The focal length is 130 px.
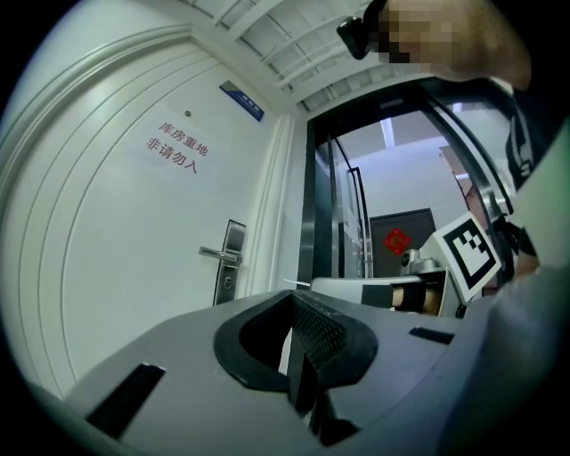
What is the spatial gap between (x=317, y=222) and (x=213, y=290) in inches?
23.33

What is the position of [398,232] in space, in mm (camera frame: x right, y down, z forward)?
(3134, 181, 3118)

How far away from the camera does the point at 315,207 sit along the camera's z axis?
761 mm

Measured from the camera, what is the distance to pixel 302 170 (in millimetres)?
901

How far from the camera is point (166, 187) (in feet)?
0.967

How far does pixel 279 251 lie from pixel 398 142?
502.4 centimetres

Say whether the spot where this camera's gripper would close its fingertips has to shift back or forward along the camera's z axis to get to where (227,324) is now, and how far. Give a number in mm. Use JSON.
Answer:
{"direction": "back", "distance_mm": 53}

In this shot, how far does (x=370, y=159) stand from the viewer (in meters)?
3.651

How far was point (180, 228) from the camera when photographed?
0.317m

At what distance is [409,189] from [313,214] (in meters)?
4.029

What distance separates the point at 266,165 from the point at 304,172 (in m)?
0.375

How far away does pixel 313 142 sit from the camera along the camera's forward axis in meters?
1.048

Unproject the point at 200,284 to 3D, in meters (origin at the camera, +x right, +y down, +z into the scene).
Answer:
(-0.249, 0.169, 0.334)

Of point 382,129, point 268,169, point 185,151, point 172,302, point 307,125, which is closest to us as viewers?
point 172,302

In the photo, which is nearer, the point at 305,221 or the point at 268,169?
the point at 268,169

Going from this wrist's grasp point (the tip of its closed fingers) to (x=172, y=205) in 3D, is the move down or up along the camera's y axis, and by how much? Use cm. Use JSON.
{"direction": "up", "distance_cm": 11.2}

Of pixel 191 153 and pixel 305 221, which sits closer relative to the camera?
pixel 191 153

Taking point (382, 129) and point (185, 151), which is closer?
point (185, 151)

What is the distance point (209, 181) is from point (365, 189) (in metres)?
4.232

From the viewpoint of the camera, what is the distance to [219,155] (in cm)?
44.1

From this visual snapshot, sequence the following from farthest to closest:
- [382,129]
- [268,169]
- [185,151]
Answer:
[382,129], [268,169], [185,151]

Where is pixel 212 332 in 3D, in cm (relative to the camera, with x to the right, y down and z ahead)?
(-3.5, 5.0, 4.9)

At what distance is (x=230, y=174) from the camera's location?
474 mm

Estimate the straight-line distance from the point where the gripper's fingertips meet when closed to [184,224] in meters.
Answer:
0.372

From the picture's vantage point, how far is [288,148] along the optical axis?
0.751m

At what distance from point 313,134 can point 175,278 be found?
139.6 cm

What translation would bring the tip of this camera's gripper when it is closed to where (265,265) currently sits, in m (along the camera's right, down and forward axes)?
(-0.084, 0.092, 0.370)
